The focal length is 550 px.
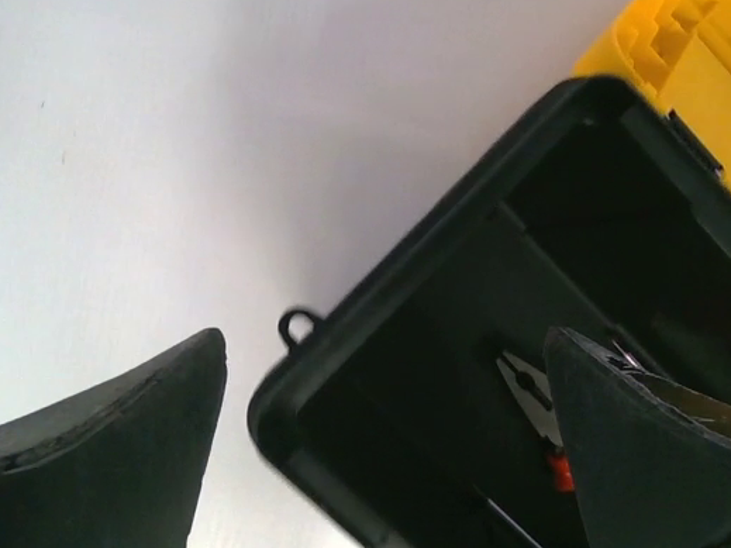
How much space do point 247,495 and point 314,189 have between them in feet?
0.58

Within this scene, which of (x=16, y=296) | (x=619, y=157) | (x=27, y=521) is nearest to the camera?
(x=27, y=521)

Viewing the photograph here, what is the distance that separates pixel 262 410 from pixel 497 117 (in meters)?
0.23

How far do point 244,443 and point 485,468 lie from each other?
140 millimetres

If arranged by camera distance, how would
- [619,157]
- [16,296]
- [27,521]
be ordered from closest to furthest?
[27,521]
[619,157]
[16,296]

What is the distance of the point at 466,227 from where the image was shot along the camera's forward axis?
0.18 m

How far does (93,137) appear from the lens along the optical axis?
307 millimetres

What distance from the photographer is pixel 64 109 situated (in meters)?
0.31

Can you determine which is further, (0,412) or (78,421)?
(0,412)

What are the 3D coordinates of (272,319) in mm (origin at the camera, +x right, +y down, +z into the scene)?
(-52, 26, 314)

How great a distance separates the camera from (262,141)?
0.31m

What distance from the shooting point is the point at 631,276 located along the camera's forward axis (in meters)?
0.25

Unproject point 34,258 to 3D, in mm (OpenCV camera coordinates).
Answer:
(-181, -8, 307)

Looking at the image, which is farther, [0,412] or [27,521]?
[0,412]

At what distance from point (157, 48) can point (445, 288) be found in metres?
0.21

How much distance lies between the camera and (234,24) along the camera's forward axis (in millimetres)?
310

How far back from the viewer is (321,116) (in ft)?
1.03

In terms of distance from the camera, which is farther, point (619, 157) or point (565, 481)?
point (565, 481)

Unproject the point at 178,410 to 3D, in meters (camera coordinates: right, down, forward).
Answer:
(-0.039, 0.029, 0.116)

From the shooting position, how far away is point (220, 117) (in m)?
0.31

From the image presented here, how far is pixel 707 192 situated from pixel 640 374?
4.17 inches

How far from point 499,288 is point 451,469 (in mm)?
110

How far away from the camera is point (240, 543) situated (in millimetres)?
315
